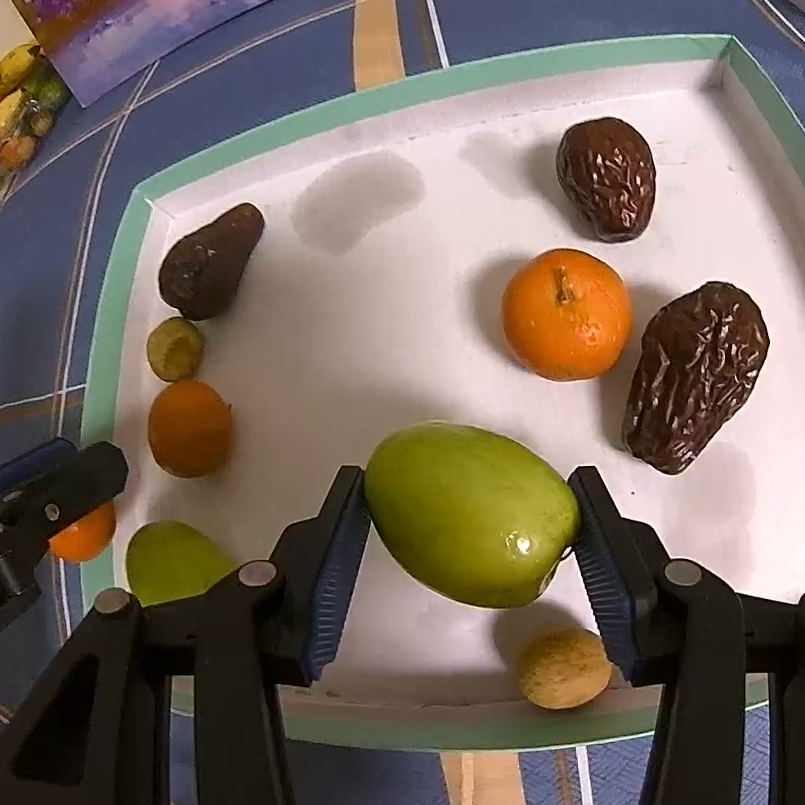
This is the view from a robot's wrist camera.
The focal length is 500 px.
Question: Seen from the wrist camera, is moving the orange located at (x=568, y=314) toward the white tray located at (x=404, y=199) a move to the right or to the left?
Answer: left

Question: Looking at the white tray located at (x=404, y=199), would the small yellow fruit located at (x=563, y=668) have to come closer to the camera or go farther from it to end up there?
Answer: farther

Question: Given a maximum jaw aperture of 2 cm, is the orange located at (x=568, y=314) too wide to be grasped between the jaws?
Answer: yes

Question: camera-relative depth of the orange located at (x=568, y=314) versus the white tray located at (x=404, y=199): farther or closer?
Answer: closer

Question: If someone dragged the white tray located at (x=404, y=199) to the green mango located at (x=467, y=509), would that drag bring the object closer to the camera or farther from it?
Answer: closer

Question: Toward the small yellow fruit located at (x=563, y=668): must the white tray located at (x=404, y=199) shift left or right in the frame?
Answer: right

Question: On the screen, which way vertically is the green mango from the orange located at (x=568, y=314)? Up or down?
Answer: down

